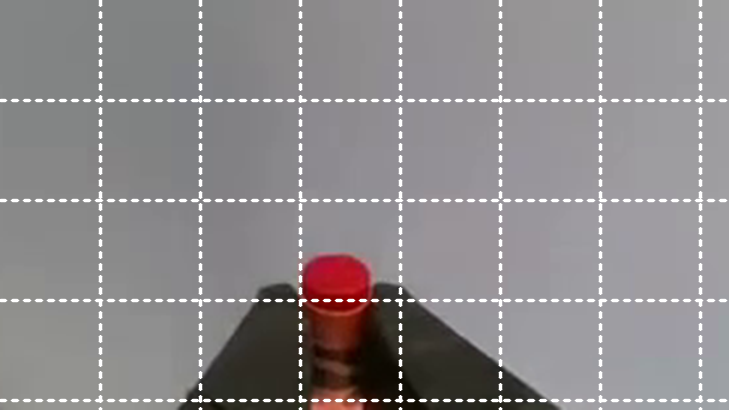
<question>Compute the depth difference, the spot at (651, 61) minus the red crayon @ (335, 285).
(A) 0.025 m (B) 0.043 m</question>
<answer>B</answer>
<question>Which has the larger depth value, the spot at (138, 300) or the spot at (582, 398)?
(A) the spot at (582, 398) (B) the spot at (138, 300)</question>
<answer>A</answer>
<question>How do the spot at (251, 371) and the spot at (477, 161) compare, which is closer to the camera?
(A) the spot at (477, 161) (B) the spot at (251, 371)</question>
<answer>B</answer>
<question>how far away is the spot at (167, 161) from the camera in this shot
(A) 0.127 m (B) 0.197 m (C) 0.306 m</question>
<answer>A</answer>
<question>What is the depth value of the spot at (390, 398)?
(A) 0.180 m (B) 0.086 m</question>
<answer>B</answer>
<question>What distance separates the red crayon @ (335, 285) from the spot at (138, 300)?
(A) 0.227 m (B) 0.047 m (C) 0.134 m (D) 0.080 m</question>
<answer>B</answer>
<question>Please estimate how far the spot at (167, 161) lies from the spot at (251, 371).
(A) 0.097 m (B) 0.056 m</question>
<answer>B</answer>
